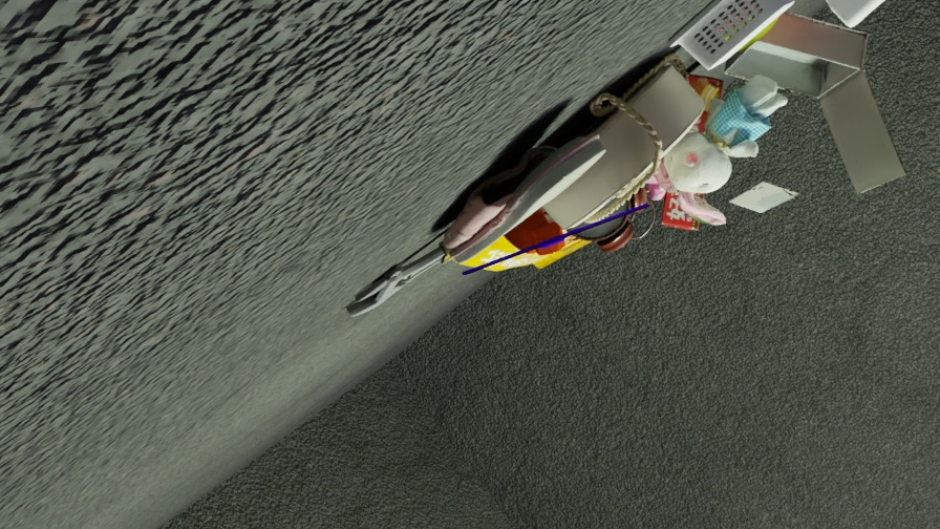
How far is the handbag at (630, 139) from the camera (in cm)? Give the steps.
Endpoints: (687, 79), (556, 222)
Physical span ≈ 21.8 cm
Span in pixels = √((687 - 556)² + (222 - 79)²) = 194 px
Focal length ≈ 960 px
Distance from the camera = focal length · physical span / span in pixels = 960 · 21.8 / 194 = 107.9 cm
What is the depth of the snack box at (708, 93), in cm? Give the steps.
Endpoints: (702, 77), (680, 229)
Physical span ≈ 24.2 cm
Span in pixels = √((702 - 680)² + (229 - 77)²) = 154 px
Distance from the camera = focal length · physical span / span in pixels = 960 · 24.2 / 154 = 150.9 cm
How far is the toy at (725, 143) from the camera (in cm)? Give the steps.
Endpoints: (758, 77), (707, 224)
Physical span ≈ 18.1 cm
Span in pixels = √((758 - 707)² + (224 - 77)²) = 156 px
Distance from the camera = focal length · physical span / span in pixels = 960 · 18.1 / 156 = 111.4 cm
